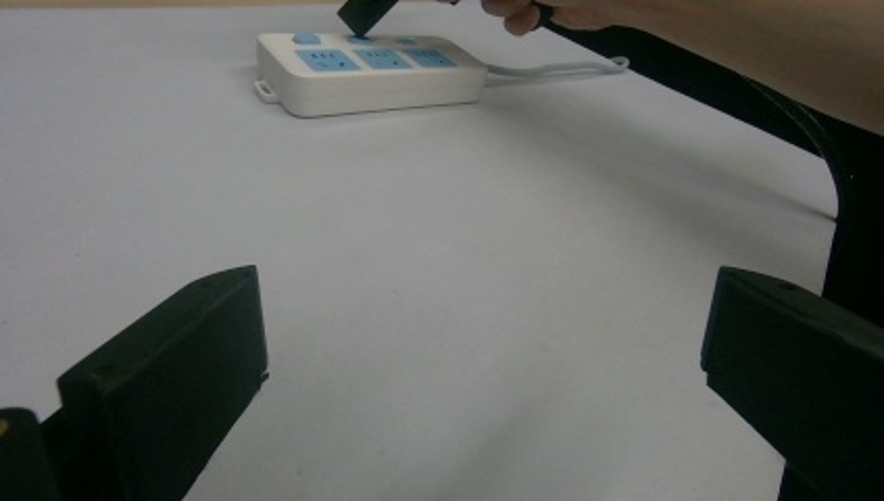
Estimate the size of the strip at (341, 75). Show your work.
Physical span ≈ 16.7 cm
Endpoints: (259, 75), (484, 75)
Apparent span = 484 − 259 = 225 px
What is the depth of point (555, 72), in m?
0.473
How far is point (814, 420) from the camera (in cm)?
7.0
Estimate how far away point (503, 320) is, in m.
0.208
